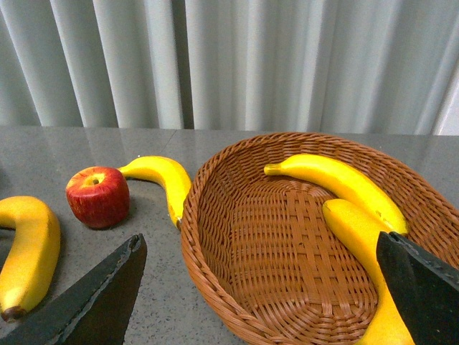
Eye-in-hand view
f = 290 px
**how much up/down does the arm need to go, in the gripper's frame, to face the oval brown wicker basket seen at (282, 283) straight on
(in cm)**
down by 14.7

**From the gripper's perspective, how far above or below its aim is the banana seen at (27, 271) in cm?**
down by 12.8

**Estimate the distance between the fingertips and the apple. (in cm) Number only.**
27.5

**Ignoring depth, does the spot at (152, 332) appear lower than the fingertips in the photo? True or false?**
True

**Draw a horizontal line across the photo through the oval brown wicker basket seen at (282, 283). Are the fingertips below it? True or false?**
False

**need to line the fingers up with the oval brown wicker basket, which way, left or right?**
right

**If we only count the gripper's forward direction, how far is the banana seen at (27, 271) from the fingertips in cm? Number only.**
9.8

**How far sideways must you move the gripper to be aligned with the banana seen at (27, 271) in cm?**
left by 18.7

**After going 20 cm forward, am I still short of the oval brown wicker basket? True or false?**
False

